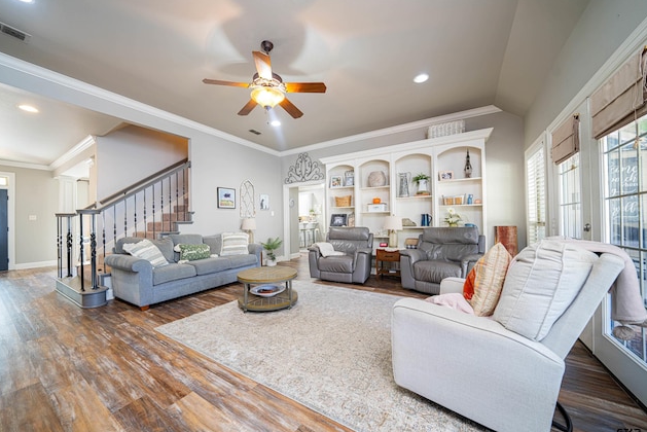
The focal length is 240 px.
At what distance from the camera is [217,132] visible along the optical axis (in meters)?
4.88

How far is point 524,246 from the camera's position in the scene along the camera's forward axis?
12.6 ft

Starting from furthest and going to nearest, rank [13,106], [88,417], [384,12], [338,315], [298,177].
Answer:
[298,177], [13,106], [338,315], [384,12], [88,417]

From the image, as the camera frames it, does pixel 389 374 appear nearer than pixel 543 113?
Yes

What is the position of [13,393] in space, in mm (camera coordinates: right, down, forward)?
(-2008, 1149, 1517)

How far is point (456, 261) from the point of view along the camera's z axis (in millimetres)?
3672

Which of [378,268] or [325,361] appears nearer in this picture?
[325,361]

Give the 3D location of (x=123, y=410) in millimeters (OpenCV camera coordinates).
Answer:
(-1168, 1138, 1373)

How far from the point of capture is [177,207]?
5135 mm

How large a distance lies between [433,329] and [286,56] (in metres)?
2.95

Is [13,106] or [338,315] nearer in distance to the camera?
[338,315]

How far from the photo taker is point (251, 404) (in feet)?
4.68

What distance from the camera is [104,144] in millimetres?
4596

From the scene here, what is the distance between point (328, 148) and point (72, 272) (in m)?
5.44

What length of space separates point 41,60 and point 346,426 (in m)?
4.60

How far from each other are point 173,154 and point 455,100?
5860 millimetres

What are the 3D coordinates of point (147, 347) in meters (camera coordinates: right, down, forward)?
(-1.54, 1.15, 2.06)

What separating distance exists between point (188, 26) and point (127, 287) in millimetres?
3101

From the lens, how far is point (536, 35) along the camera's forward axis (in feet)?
7.41

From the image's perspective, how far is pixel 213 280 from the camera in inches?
146

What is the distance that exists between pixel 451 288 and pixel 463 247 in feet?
6.65

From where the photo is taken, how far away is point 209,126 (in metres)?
4.64

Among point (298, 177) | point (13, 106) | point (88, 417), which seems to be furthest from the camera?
point (298, 177)
